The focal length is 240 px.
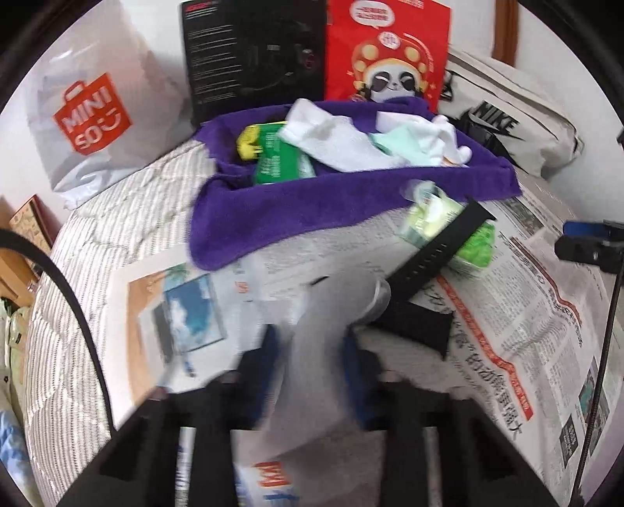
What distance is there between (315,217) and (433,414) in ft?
0.456

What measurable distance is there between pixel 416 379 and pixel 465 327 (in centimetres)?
5.1

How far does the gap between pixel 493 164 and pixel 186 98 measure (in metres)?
0.441

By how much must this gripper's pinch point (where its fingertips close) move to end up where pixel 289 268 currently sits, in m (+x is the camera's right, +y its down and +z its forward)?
(-0.012, -0.036, 0.024)

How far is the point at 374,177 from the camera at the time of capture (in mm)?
159

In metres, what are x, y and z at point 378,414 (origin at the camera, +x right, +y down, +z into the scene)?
(0.022, 0.045, 0.063)

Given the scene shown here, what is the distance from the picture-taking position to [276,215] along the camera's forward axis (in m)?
0.155

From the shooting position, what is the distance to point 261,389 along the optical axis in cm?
8.0

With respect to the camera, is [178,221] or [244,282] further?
[178,221]

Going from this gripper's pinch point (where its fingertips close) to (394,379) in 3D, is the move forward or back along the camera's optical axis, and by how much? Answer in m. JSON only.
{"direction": "back", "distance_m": 0.056}

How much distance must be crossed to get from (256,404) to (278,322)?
2.50 inches

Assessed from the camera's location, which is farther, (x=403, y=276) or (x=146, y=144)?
(x=146, y=144)

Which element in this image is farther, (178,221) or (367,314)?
(178,221)

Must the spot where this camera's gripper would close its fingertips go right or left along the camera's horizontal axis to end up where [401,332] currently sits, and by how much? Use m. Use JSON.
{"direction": "right", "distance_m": 0.052}

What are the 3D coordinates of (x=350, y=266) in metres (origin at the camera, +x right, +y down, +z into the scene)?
(0.027, -0.003, 0.155)

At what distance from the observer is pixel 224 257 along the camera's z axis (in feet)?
0.503

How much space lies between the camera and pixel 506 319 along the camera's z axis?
0.128 metres

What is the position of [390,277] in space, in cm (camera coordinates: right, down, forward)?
(5.1, 0.4, 14.4)

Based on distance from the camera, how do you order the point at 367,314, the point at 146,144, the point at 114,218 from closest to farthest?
the point at 367,314 < the point at 114,218 < the point at 146,144

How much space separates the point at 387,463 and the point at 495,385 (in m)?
0.107

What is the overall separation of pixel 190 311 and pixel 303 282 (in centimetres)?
7.4

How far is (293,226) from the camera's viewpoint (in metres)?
0.165

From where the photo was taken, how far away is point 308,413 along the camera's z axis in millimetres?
99

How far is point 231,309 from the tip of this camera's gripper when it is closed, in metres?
0.048

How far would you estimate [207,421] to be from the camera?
0.180 feet

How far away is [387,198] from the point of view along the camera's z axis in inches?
6.86

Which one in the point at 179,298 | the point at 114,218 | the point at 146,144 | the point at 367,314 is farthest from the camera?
the point at 146,144
